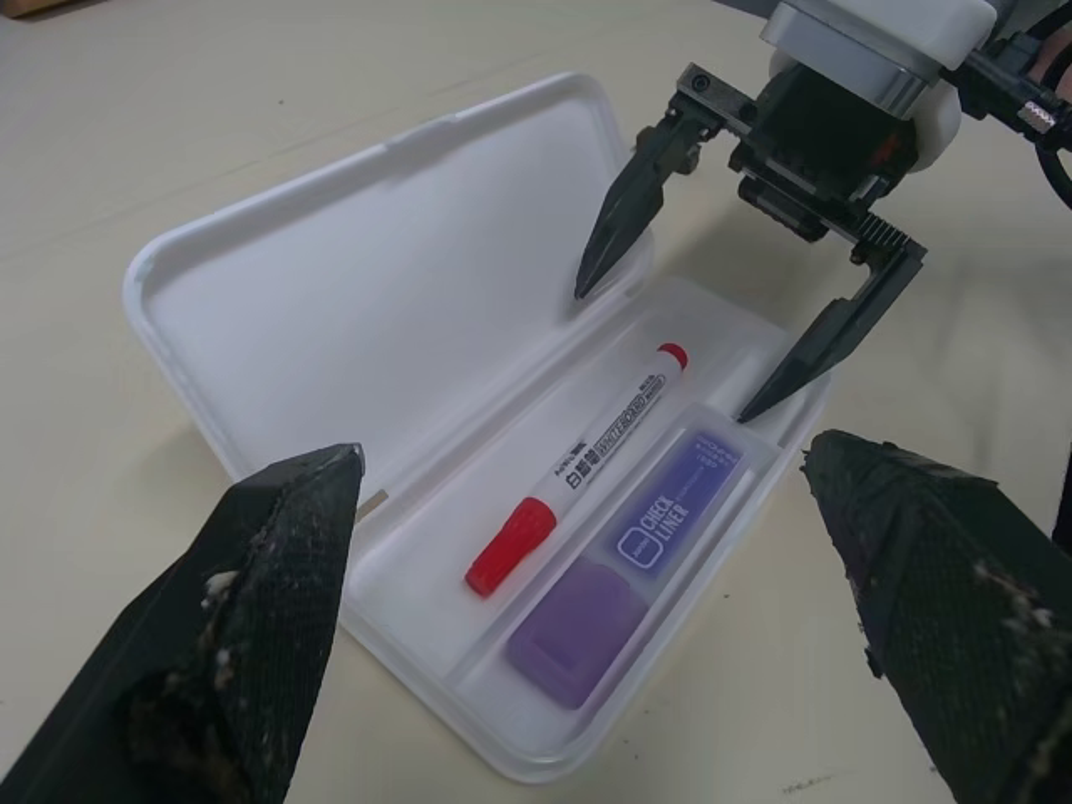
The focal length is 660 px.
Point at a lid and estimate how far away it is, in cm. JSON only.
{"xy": [392, 285], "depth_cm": 20.3}
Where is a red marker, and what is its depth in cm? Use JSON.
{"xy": [560, 489], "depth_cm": 21.0}
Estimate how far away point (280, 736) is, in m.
0.07
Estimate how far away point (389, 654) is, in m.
0.18
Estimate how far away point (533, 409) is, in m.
0.24
